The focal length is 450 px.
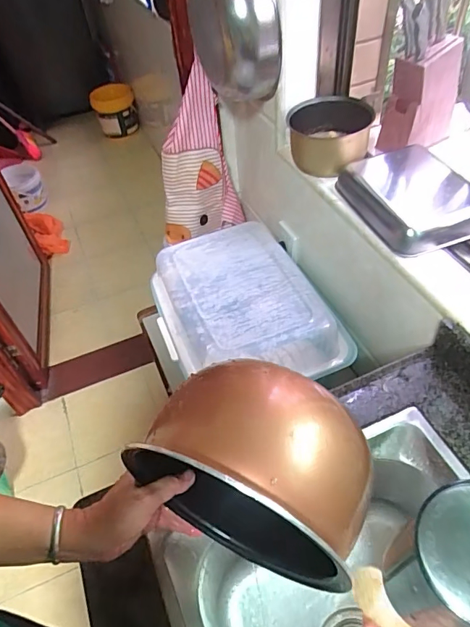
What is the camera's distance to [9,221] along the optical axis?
2220 mm

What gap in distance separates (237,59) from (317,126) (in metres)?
0.21

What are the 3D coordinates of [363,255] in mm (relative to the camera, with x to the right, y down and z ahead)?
(261, -115, 904)

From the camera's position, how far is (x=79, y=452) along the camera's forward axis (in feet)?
4.97

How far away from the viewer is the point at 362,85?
39.01 inches

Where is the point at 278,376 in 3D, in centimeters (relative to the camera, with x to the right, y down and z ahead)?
(4.0, 5.9, 40.5)

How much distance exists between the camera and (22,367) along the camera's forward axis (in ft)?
5.08

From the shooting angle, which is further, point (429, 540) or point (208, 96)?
point (208, 96)

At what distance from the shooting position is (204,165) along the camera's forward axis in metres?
1.18

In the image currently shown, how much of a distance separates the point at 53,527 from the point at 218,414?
196 mm

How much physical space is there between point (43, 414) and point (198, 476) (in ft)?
4.33

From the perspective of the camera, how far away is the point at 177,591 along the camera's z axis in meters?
0.49

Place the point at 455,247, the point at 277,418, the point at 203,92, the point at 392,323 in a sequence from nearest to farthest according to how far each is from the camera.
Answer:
the point at 277,418
the point at 455,247
the point at 392,323
the point at 203,92

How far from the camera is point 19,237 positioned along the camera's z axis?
2215 mm

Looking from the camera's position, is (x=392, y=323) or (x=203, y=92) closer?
(x=392, y=323)

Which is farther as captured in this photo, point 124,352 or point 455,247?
point 124,352

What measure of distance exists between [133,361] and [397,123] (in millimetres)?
1255

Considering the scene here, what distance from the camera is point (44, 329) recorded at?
1982 millimetres

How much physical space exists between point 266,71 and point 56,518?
872 millimetres

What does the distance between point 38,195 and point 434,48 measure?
2.26m

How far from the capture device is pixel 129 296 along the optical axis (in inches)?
83.39

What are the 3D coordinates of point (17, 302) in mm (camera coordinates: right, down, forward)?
(-1065, -51, 2205)

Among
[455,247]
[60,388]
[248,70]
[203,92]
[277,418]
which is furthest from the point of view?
[60,388]
